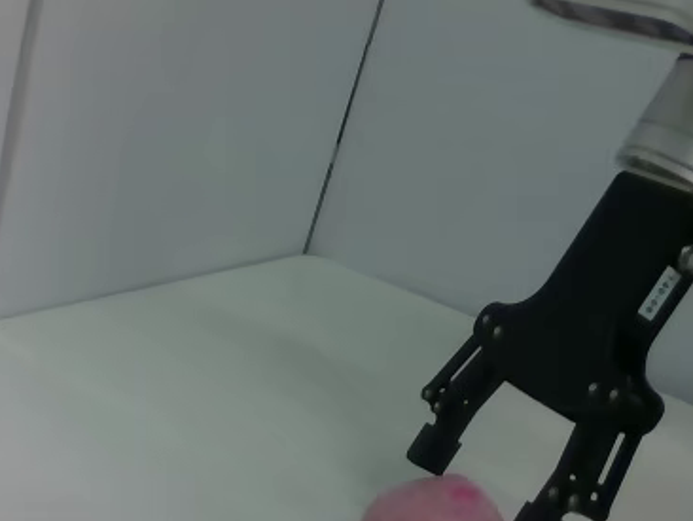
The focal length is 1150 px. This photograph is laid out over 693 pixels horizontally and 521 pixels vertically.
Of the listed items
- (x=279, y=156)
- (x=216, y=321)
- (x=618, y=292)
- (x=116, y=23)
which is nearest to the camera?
(x=618, y=292)

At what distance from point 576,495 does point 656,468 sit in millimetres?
290

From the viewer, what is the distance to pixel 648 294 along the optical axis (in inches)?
17.43

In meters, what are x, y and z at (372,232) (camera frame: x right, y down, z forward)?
(0.021, -0.023, 0.942)

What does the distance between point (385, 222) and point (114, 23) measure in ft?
1.203

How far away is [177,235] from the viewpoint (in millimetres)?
761

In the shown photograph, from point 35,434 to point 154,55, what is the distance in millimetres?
249

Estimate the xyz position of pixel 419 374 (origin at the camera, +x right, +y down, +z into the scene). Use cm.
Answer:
(4.7, 7.4, 75.1)

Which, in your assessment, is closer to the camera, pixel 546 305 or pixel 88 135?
pixel 546 305

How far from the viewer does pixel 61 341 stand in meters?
0.624

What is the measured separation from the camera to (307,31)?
32.14 inches

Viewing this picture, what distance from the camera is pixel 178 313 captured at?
72.6 centimetres

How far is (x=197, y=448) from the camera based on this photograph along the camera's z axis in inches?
21.62

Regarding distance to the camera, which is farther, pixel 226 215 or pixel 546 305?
pixel 226 215

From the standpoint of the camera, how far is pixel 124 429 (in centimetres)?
54.5

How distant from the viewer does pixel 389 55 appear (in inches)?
36.13

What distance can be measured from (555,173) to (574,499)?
1.549ft

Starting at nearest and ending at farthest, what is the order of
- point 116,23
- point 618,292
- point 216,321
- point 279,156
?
1. point 618,292
2. point 116,23
3. point 216,321
4. point 279,156

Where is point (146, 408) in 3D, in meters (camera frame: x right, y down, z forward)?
(-0.101, 0.075, 0.576)

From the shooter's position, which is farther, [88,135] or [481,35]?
[481,35]

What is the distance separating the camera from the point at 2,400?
535 mm

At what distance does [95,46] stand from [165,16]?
62 mm

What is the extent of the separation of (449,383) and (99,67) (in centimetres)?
26.8
